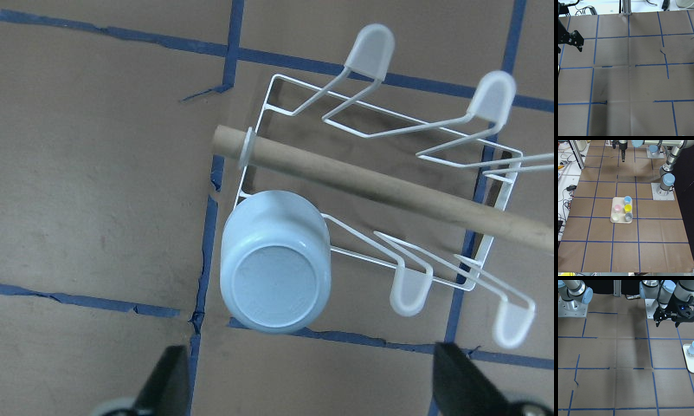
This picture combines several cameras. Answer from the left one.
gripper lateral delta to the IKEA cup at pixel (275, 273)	0.5 in left.
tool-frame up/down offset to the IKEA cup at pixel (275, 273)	0.9 in up.
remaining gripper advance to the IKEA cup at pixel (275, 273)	1.7 in.
